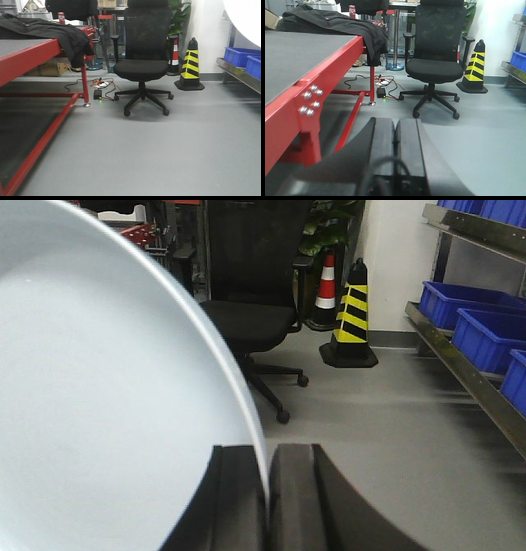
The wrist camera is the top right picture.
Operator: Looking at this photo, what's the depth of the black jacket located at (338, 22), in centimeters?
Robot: 132.8 centimeters
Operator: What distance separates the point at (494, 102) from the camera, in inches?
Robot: 85.9 inches
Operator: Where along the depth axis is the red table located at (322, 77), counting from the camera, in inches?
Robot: 24.9 inches
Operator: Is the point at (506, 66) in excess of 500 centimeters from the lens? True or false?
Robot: false
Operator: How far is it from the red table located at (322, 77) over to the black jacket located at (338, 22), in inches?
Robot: 31.9 inches
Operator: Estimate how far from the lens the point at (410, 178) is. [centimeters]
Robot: 7.5 centimeters
